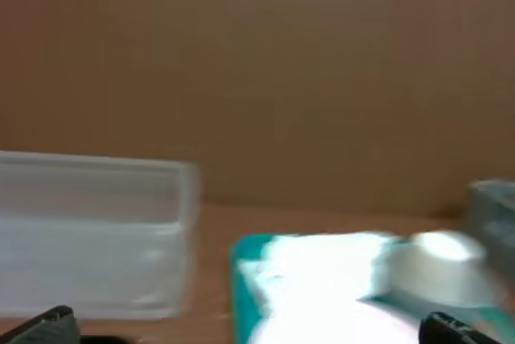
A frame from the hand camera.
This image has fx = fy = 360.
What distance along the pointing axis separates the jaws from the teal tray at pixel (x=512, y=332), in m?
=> 0.22 metres
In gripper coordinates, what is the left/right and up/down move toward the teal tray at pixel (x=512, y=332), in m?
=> 0.29 metres to the right, 0.23 metres down
